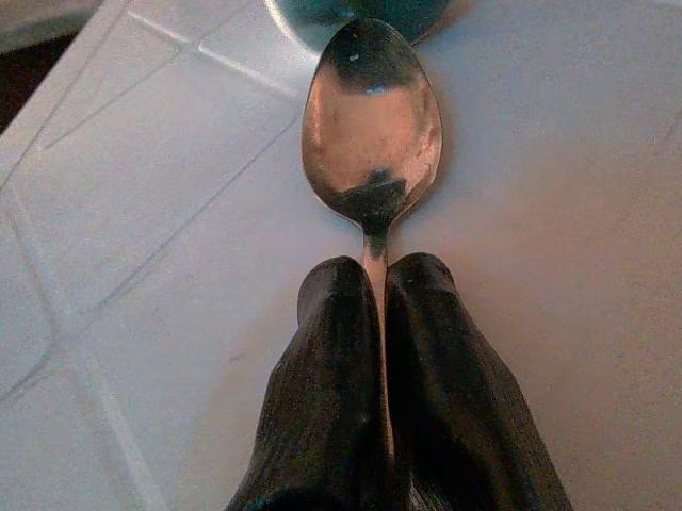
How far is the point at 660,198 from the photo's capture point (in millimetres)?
106

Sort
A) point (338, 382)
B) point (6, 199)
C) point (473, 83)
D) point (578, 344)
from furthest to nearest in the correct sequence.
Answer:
point (6, 199) > point (473, 83) > point (578, 344) > point (338, 382)

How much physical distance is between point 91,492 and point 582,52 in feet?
0.611

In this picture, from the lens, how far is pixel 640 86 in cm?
12.8

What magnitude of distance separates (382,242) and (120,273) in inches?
3.22

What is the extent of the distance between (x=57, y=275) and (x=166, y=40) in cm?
14.9

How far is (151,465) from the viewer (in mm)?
96

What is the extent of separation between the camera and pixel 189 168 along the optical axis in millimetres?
156

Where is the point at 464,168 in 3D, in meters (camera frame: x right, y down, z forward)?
(0.034, -0.023, 0.121)

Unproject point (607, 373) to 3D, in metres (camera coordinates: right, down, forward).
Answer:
(0.053, 0.024, 0.085)

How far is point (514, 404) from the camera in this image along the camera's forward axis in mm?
63

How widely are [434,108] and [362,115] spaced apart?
2.1 centimetres

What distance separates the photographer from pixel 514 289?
0.099 m

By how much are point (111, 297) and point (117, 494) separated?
56mm

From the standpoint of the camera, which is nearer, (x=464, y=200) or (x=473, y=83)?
(x=464, y=200)

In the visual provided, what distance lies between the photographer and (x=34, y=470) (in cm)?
10.2

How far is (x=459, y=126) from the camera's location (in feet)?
0.424

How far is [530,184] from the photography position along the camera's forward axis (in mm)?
115

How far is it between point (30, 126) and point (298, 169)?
6.48 inches

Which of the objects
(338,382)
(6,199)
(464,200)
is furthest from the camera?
(6,199)

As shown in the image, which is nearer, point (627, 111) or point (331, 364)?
point (331, 364)

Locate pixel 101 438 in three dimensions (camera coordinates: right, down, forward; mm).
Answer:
(-58, 45, 103)

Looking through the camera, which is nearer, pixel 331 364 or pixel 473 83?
pixel 331 364
